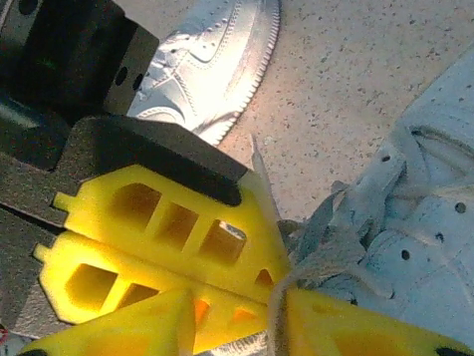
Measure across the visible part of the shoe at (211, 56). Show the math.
True span ~ 8.0 cm
Endpoints: (169, 35), (260, 80)
Span in the image = sqrt((260 - 169)**2 + (80 - 35)**2) = 102 px
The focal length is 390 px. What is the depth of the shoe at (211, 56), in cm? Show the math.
Distance from the camera = focal length * true span / span in the image = 390 * 8.0 / 102 = 30.6 cm
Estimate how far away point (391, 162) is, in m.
0.148
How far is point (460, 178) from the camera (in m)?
0.135
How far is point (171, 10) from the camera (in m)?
0.462
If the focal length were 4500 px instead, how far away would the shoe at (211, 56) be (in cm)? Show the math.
Distance from the camera = focal length * true span / span in the image = 4500 * 8.0 / 102 = 352.9 cm
